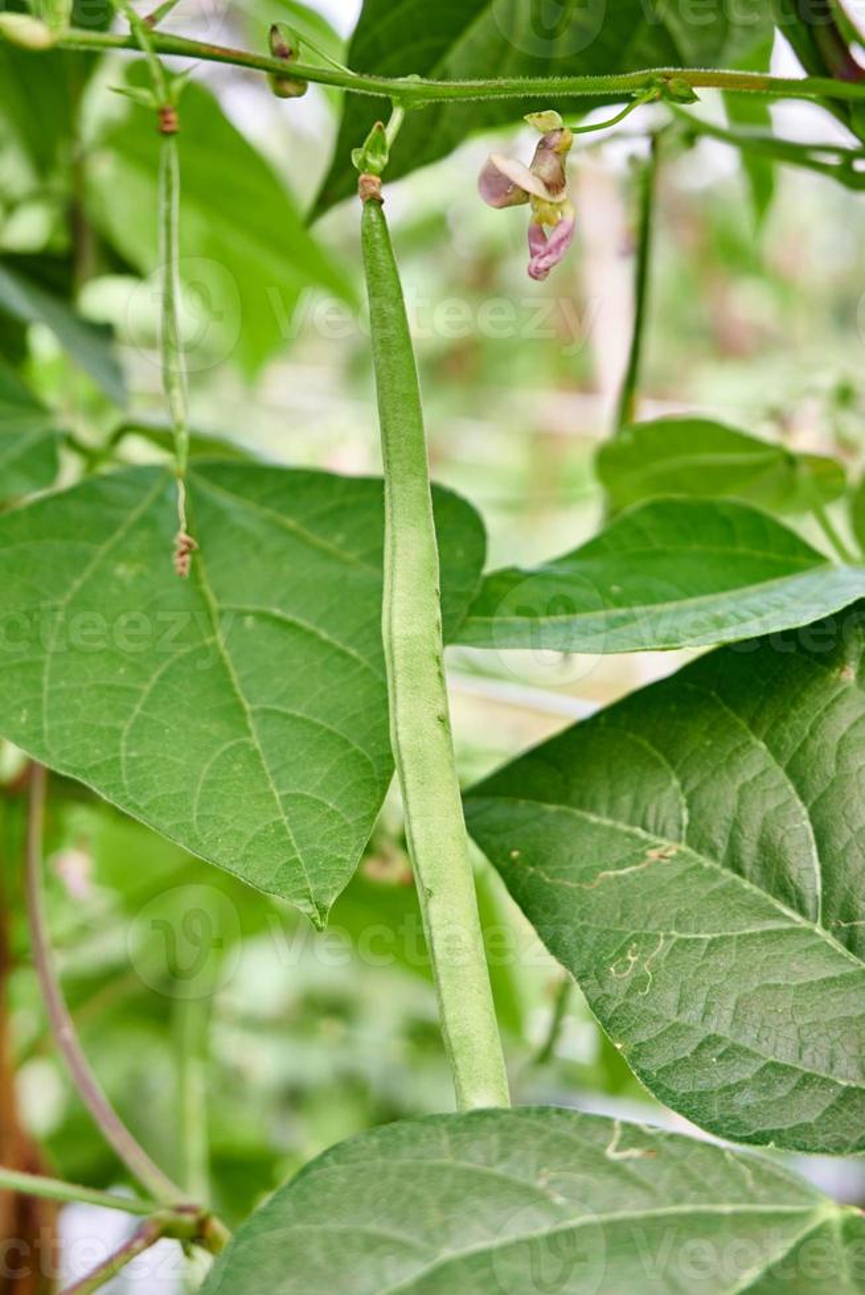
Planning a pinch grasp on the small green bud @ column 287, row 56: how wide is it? 0.005m
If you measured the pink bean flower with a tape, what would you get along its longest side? 0.024m
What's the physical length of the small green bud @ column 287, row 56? 0.011m
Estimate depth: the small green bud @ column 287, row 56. 0.279m
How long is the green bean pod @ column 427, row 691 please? 0.131m
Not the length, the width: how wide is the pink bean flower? 0.012m
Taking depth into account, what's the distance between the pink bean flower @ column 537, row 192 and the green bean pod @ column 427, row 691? 0.075m
